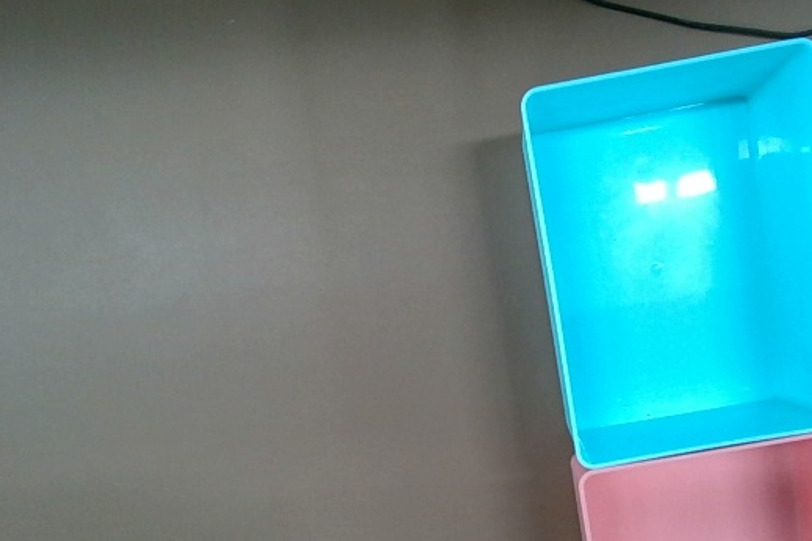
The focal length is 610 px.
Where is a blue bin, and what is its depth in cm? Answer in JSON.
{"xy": [682, 175], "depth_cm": 59.2}
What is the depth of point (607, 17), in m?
0.58
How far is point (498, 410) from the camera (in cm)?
61.5
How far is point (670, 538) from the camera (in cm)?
62.1
